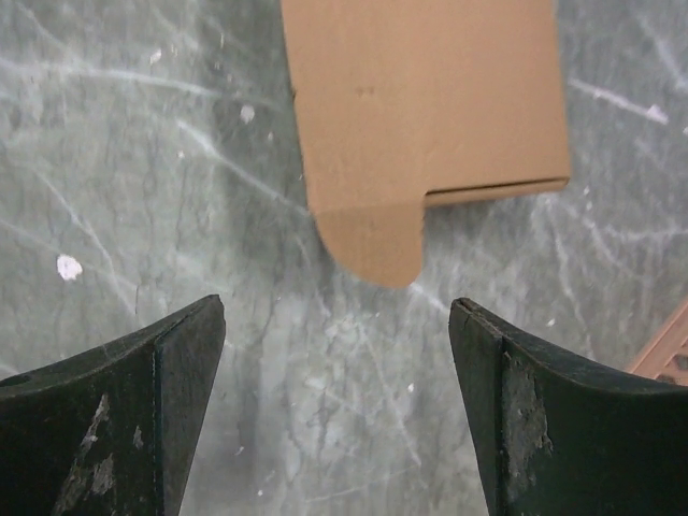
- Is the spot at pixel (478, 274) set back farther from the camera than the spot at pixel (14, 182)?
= Yes
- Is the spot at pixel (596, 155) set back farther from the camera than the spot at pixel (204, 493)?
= Yes
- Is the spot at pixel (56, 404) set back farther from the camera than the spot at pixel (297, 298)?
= No
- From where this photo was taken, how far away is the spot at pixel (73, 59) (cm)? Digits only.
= 18.1
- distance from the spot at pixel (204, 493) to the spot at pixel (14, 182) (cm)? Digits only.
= 16.4
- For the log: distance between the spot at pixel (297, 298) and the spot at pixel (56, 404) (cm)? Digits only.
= 15.0
